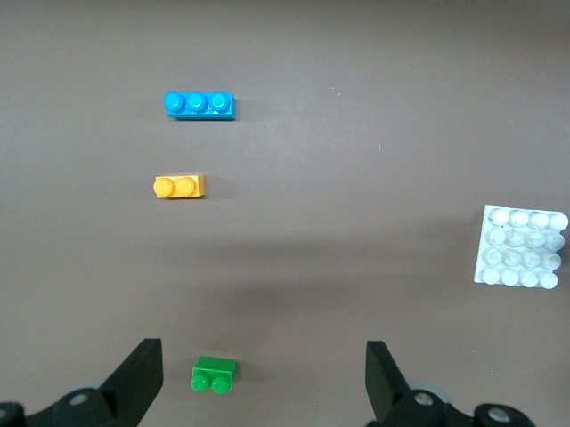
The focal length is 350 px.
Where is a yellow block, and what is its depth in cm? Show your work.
Pixel: (180, 187)
Edges: (153, 187), (203, 185)
Span in pixels = √((203 - 153)² + (187 - 185)²) = 50 px
Real span ≈ 7.0 cm
Depth = focal length · real span / span in pixels = 350 · 7.0 / 50 = 49.0 cm
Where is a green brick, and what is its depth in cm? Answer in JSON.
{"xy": [214, 372], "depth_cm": 53.5}
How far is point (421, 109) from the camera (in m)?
0.533
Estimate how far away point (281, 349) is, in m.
0.573
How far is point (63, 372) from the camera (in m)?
0.572
